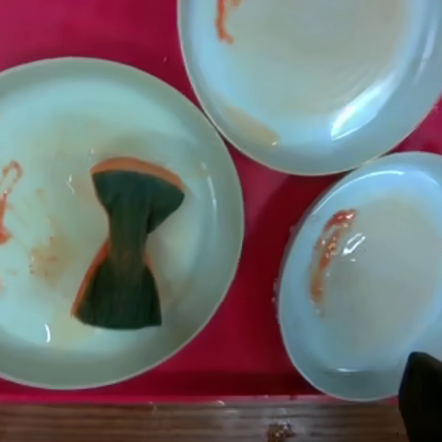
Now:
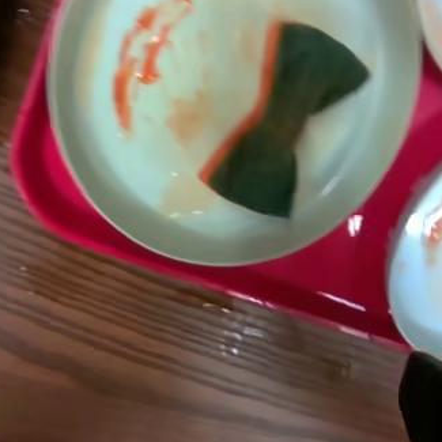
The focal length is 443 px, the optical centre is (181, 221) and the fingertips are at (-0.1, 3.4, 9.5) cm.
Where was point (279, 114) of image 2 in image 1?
[118, 246]
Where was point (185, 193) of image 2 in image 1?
[68, 326]
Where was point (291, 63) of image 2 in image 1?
[110, 204]
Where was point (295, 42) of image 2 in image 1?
[107, 188]
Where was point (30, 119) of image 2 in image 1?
out of view
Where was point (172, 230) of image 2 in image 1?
[66, 361]
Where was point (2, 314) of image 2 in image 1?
out of view
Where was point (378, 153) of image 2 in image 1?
[229, 243]
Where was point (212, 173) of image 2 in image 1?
[79, 308]
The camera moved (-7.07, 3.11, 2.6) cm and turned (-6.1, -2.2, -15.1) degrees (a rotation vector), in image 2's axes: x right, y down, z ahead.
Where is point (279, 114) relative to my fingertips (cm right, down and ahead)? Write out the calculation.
In image 1: (118, 246)
Lens distortion: small
With the camera's turn undone = (118, 246) rotated by (6.1, 2.2, 15.1) degrees = (137, 184)
Parallax in x = 137 - 279 = -142 px
Pixels from centre = 137 - 181 = -44 px
Depth = (focal length * move right - pixels from centre * move ahead) / parallax = (443 * (-7.07) - (-44) * 2.6) / (-142) = (-3132.01 - (-114.4)) / (-142) = -3017.61 / (-142) = 21.3 cm
Right of the camera = (x - centre x) * depth / focal length = (279 - 181) * 21.3 / 443 = 4.7 cm
Down from the camera = (y - centre y) * depth / focal length = (114 - 221) * 21.3 / 443 = -5.1 cm
Offset = (right, down, depth) - fingertips = (4.7, -5.1, 21.3) - (-0.1, 3.4, 9.5) = (4.8, -8.5, 11.8) cm
Would closing now pinch that exact spot? no
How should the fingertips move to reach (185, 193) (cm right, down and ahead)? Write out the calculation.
In image 1: (68, 326)
Lens distortion: small
With the camera's turn undone = (68, 326) rotated by (6.1, 2.2, 15.1) degrees = (71, 247)
Parallax in x = 71 - 185 = -114 px
Pixels from centre = 71 - 181 = -110 px
Depth = (focal length * move right - pixels from centre * move ahead) / parallax = (443 * (-7.07) - (-110) * 2.6) / (-114) = (-3132.01 - (-286)) / (-114) = -2846.01 / (-114) = 25.0 cm
Right of the camera = (x - centre x) * depth / focal length = (185 - 181) * 25.0 / 443 = 0.2 cm
Down from the camera = (y - centre y) * depth / focal length = (193 - 221) * 25.0 / 443 = -1.6 cm
Offset = (right, down, depth) - fingertips = (0.2, -1.6, 25.0) - (-0.1, 3.4, 9.5) = (0.3, -5.0, 15.5) cm
Would closing now pinch that exact spot? no
